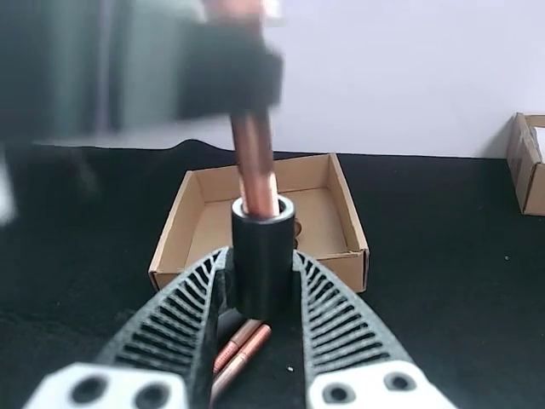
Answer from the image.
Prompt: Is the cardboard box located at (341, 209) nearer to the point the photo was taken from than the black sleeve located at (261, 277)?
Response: No.

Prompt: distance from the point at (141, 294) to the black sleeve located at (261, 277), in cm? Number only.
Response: 23.4

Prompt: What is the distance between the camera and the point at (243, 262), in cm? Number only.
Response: 11.9

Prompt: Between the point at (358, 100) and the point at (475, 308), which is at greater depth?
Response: point at (358, 100)

